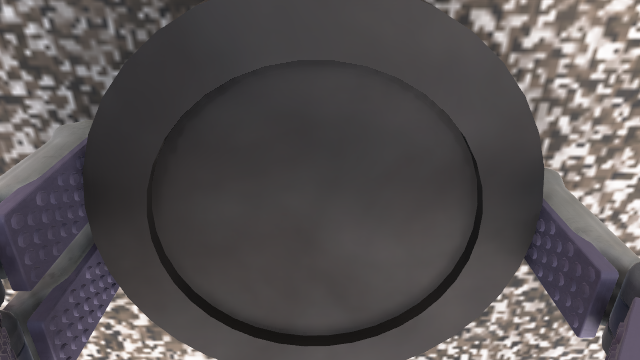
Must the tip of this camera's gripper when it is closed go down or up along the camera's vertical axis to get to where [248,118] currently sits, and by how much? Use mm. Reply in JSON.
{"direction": "up", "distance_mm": 20}

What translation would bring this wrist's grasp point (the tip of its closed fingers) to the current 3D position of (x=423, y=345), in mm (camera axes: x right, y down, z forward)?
(31, 41, 1)

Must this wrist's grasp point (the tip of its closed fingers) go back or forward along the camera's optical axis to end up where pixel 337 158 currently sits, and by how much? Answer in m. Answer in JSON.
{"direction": "back", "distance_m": 0.024}

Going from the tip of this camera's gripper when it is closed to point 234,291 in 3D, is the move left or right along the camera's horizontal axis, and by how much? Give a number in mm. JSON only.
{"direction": "left", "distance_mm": 22}

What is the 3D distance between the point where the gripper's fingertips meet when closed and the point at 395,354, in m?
0.05

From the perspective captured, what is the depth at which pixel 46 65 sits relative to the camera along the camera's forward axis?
0.411 feet

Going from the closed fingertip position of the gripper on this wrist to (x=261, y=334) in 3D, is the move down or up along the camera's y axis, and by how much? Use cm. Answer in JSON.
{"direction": "down", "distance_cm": 3.7}

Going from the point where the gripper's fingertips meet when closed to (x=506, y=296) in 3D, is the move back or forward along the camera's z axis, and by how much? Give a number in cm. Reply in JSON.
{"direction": "forward", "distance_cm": 3.2}

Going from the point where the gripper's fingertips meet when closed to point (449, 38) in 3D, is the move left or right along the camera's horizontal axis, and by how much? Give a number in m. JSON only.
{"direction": "right", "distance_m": 0.027}

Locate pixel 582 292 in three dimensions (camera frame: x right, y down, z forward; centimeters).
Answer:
(5.4, 2.3, 9.7)

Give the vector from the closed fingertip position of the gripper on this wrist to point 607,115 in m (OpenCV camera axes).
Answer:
(0.083, -0.024, 0.000)

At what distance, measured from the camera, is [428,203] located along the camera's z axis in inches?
4.50

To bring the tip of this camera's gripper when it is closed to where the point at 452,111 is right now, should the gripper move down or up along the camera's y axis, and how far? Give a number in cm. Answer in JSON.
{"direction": "up", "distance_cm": 2.1}

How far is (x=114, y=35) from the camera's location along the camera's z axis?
0.12m

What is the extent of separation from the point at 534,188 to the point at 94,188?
4.06 inches

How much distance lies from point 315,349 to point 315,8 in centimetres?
9.1

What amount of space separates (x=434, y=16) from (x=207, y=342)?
10.2cm

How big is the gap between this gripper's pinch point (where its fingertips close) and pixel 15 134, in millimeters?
89

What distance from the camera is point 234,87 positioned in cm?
10.0

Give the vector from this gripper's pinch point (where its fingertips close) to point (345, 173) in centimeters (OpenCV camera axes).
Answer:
(0.7, -0.7, -2.3)
